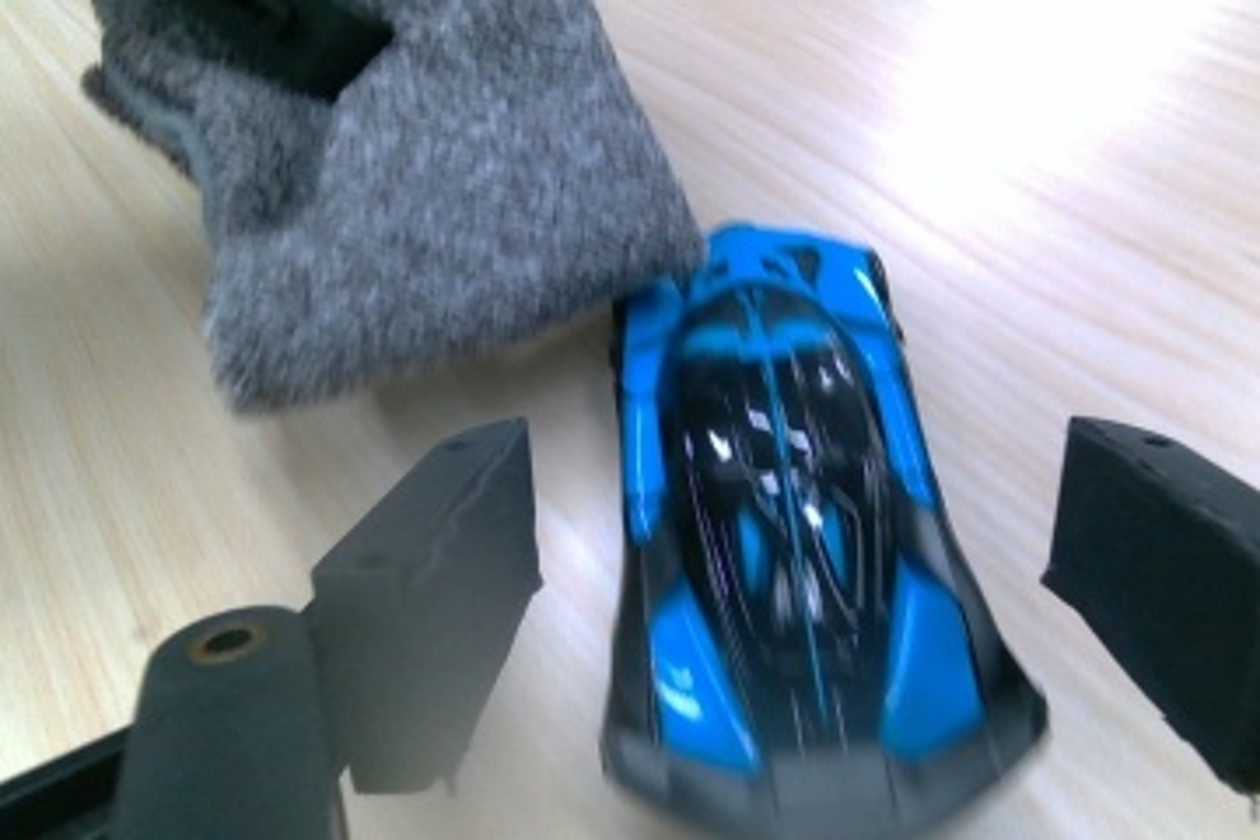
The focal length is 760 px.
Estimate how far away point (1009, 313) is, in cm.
20.5
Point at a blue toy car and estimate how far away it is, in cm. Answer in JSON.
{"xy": [827, 708], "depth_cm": 11.9}
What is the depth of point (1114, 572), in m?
0.08
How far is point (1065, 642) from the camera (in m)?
0.15
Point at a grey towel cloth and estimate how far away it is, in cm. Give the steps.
Pixel: (453, 204)
Endpoints: (206, 210), (608, 49)
Apparent size = √((608 − 206)² + (210 − 49)²) = 433 px
True size ≈ 9.0 cm
Distance from the camera = focal length × true size ÷ apparent size = 760 × 9.0 ÷ 433 = 15.8 cm
